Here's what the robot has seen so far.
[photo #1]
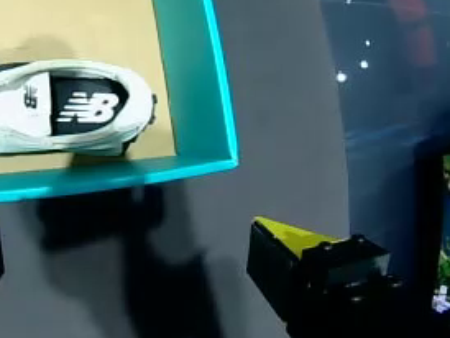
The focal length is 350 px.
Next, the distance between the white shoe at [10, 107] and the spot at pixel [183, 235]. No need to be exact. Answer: 0.25 m
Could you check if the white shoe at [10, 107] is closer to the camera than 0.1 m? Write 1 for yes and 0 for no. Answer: 0
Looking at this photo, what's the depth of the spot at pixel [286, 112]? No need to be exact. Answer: 0.48 m
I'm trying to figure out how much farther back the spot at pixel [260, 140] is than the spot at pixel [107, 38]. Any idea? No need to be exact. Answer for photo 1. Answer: 0.10 m
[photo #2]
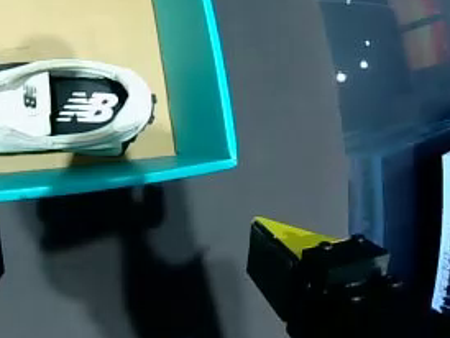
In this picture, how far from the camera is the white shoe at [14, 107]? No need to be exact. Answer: 0.24 m
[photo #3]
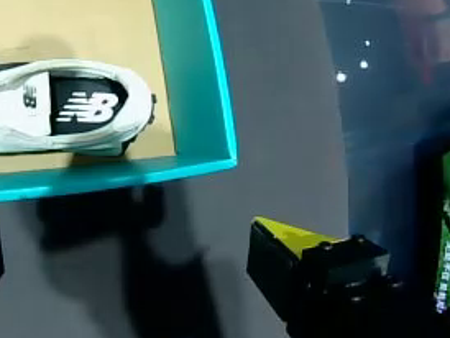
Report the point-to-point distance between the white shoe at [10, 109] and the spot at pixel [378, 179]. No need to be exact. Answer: 0.74 m
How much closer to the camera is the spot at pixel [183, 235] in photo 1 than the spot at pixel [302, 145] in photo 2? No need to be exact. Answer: 0.07 m
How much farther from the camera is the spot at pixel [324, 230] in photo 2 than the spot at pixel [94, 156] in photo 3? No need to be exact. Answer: 0.16 m
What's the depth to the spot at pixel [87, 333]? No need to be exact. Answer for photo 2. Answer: 0.38 m
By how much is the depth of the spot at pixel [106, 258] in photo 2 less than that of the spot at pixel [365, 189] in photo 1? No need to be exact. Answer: 0.27 m
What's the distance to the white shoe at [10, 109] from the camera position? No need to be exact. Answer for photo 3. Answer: 0.24 m
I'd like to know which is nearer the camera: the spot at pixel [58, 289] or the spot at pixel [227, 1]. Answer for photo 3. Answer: The spot at pixel [58, 289]
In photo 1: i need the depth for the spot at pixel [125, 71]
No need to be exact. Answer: 0.28 m
